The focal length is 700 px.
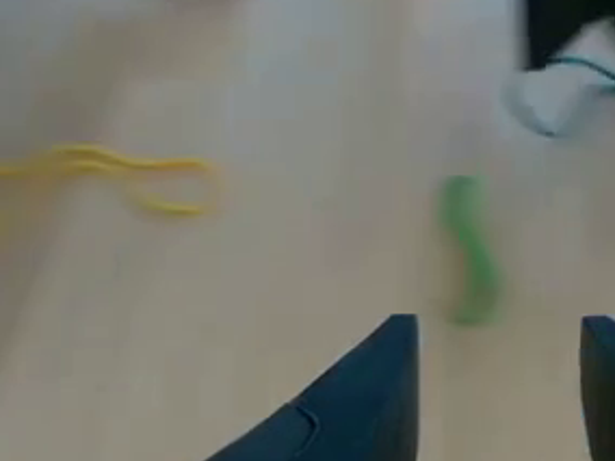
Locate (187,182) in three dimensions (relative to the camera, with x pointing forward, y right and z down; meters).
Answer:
(0.343, -0.055, -0.022)

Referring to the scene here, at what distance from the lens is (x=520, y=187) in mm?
329

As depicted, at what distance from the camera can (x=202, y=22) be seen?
0.402 meters

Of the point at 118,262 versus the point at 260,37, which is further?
the point at 260,37

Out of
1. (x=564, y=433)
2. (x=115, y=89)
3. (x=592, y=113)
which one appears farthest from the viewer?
(x=115, y=89)

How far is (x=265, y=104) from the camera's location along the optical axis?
0.367 metres

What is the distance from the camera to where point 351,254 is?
12.40 inches

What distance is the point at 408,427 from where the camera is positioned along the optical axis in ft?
0.290

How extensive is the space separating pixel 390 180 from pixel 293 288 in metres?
0.073

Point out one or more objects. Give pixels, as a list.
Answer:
- bright green rubber band (466, 254)

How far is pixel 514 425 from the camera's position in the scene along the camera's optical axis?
26.8cm

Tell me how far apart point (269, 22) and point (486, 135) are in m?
0.140

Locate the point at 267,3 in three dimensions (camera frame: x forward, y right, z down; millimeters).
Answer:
(409, -22, -130)

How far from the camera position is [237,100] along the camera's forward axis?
0.369 metres

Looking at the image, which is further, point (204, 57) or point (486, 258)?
point (204, 57)

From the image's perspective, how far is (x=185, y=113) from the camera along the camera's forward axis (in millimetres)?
366

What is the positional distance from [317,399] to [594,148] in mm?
305

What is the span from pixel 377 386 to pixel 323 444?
15 millimetres
